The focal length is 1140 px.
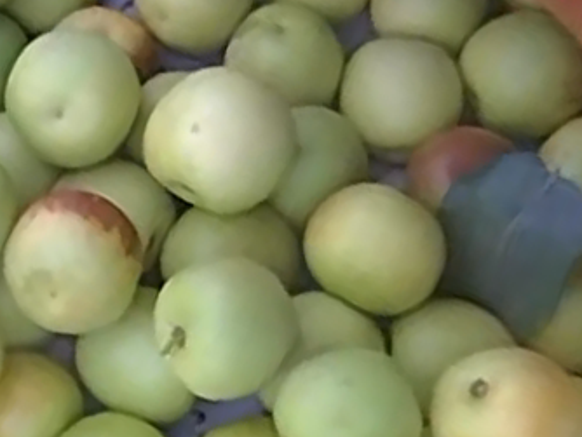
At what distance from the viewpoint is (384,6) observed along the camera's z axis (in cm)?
35.1

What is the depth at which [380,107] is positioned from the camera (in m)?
0.340

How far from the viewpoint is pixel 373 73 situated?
34.2 cm

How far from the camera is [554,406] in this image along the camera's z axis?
0.273 metres

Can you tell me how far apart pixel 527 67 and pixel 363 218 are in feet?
0.256

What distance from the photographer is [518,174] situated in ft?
0.991

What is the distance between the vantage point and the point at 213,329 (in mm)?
275

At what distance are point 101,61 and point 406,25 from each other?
0.100 meters

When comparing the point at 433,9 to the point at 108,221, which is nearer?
the point at 108,221

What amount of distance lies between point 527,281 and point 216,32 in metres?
0.119

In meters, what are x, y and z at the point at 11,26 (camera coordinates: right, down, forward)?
(-0.084, -0.057, 0.334)

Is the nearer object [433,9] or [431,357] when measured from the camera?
[431,357]

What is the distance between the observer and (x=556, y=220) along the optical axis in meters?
0.295

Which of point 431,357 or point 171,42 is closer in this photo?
point 431,357

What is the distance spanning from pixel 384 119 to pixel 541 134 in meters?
0.046

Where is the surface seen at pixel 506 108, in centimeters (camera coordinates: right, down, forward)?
(6.3, -3.3, 33.9)

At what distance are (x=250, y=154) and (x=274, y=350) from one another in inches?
2.02

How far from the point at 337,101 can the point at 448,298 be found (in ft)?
0.237

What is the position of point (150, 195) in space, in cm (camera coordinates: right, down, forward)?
(-3.9, -0.6, 31.5)

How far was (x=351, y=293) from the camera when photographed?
30.3 centimetres

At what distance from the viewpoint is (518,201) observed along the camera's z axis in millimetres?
300
